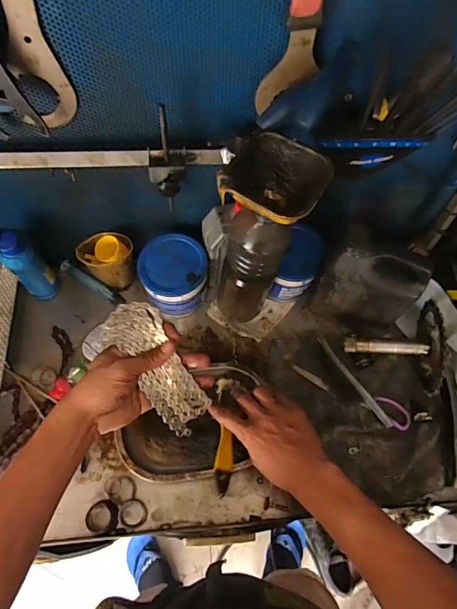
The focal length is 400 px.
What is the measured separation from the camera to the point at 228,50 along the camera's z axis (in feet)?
1.348

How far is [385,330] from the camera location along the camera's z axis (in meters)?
0.649

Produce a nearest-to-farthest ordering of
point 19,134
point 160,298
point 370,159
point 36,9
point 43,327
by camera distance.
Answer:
point 36,9 → point 19,134 → point 370,159 → point 160,298 → point 43,327

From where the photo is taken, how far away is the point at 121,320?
0.457 metres

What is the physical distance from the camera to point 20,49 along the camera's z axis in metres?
0.374

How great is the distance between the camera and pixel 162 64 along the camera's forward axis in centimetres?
42.0

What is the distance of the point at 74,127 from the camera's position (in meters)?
0.454

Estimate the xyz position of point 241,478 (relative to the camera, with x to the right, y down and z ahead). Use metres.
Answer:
(0.019, 0.245, 0.558)

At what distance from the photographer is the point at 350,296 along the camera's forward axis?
0.578 m

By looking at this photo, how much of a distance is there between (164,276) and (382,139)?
0.333m

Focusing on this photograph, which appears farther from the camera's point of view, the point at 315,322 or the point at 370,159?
the point at 315,322

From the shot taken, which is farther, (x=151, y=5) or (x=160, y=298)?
(x=160, y=298)

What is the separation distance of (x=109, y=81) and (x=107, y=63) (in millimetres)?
18

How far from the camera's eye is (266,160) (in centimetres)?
42.2

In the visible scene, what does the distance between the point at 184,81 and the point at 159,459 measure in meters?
0.481

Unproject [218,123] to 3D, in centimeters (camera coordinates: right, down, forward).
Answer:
(-1.2, -21.0, 46.0)

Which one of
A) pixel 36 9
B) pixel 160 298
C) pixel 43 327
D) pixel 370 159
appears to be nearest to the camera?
pixel 36 9

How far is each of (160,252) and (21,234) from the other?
0.623 feet

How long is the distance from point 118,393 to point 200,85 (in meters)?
0.346

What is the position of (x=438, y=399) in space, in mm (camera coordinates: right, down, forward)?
(316, 144, 597)

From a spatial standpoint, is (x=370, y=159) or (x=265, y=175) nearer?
(x=265, y=175)

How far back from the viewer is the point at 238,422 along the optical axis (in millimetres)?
498

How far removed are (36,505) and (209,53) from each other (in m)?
0.479
